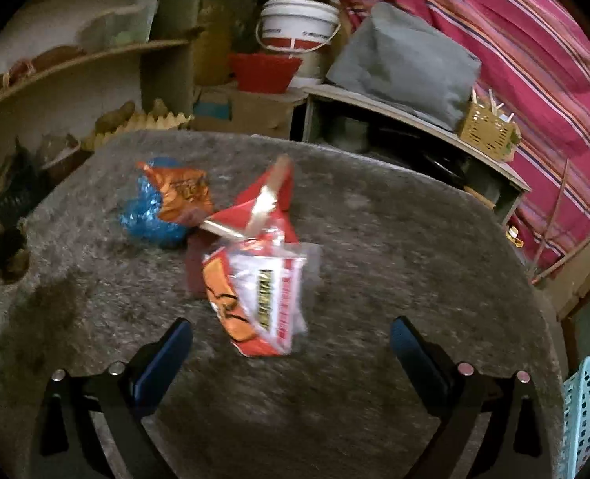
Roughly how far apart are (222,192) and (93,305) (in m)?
0.174

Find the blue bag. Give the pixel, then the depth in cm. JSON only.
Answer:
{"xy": [148, 217], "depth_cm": 16.6}

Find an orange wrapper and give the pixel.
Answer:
(183,194)

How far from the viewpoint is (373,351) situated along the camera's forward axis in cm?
14.8

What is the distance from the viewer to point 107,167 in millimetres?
269

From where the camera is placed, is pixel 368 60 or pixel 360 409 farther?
pixel 368 60

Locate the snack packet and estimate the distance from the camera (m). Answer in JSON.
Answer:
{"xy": [256, 296], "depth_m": 0.130}

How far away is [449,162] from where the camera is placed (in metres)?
0.653

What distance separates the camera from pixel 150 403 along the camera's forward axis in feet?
0.190

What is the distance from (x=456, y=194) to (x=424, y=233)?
0.559 feet

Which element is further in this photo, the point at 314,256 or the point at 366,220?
the point at 366,220

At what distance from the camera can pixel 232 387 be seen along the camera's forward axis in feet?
0.395

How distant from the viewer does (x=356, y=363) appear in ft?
0.461

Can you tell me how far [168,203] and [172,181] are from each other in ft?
0.213

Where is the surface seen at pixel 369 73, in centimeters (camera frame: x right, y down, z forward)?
(25.6, -56.8, 65.4)

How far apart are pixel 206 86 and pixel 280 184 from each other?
2.321 ft

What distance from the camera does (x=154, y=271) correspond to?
170mm

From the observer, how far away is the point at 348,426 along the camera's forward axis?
109 mm

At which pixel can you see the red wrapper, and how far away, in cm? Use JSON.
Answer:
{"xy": [266, 202], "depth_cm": 16.4}

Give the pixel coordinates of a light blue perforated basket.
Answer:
(583, 413)

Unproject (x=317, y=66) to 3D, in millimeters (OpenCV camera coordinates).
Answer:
(87, -656, 745)

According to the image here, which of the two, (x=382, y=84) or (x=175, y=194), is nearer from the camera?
(x=175, y=194)
